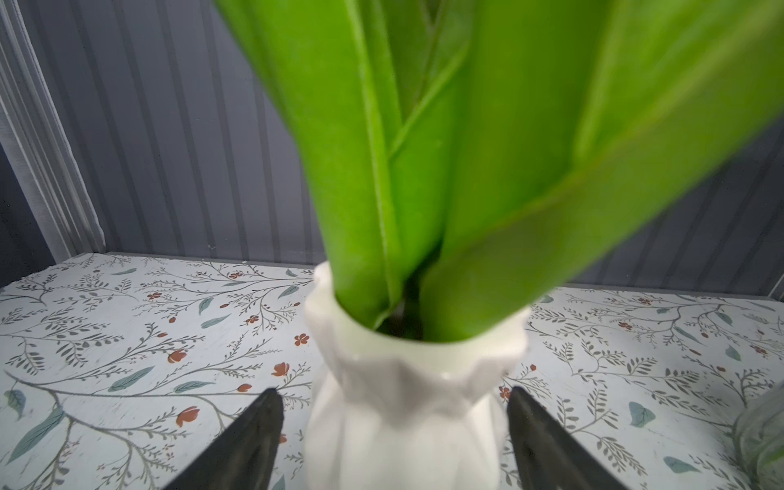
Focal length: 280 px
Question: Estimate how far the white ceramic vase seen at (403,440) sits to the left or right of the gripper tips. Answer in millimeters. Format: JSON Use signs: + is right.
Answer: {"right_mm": 2}

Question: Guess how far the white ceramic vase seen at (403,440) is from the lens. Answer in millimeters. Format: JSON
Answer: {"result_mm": 57}

